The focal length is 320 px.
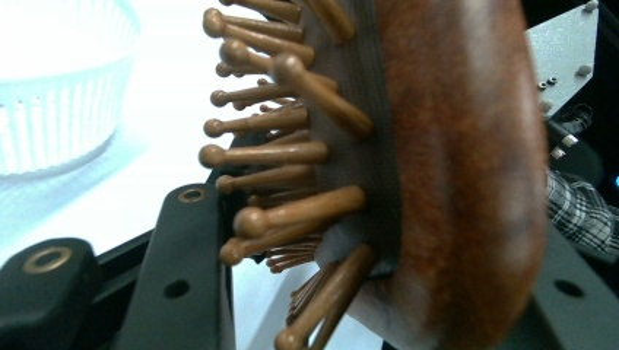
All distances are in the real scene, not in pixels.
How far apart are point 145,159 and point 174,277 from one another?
235 millimetres

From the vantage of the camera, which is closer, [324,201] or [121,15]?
[324,201]

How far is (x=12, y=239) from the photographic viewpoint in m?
0.187

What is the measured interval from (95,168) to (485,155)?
268mm

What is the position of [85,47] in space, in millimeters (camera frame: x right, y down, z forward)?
(-183, -104, 256)

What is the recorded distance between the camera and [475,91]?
0.045 metres

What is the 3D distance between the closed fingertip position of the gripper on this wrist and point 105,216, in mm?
191

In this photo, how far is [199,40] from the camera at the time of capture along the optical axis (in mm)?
395

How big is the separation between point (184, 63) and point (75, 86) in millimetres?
199

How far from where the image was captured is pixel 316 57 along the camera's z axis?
8.0 centimetres

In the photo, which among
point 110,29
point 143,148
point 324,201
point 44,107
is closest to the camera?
point 324,201

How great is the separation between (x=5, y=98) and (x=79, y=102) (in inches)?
1.40

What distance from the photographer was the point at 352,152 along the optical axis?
71 mm

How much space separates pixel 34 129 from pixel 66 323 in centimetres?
17.3

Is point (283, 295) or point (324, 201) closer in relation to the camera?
point (324, 201)

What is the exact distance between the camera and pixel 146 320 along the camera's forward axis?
0.052 m

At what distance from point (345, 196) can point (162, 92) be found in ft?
0.992

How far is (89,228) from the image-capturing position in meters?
0.213

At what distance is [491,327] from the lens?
0.161ft

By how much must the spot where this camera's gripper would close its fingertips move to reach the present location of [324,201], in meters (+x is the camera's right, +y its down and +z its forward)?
(-0.001, 0.010, -0.039)

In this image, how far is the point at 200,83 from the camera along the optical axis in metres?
0.352

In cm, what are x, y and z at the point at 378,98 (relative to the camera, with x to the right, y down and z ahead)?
(1.3, -1.5, 6.1)

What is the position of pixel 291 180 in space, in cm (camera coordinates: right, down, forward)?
(-0.5, 0.1, 8.7)

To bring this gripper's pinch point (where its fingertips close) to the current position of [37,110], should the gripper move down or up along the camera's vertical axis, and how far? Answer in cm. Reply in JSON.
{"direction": "up", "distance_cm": 3.0}

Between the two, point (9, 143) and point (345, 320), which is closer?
point (9, 143)

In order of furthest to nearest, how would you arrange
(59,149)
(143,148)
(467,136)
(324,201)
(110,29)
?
(143,148) → (110,29) → (59,149) → (324,201) → (467,136)

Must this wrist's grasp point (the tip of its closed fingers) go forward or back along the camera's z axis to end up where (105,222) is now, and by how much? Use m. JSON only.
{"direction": "forward", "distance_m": 0.113}
